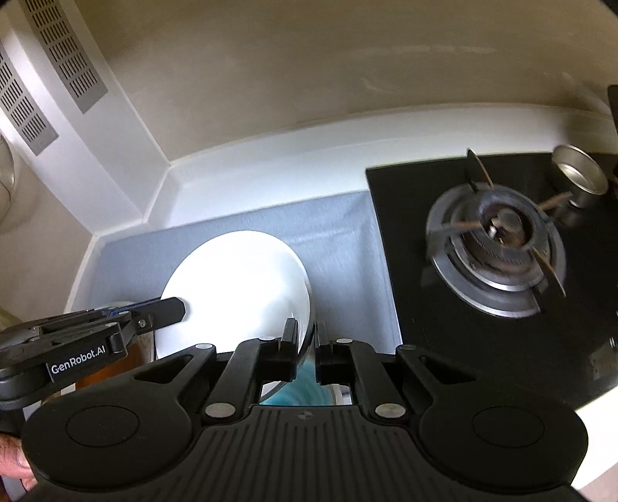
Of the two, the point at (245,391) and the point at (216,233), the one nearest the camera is the point at (245,391).
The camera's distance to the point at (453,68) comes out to 37.8 centimeters.
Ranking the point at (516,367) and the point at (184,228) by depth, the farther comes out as the point at (184,228).
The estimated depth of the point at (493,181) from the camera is 37.9 centimeters.
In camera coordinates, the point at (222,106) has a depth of 44.3 centimeters.
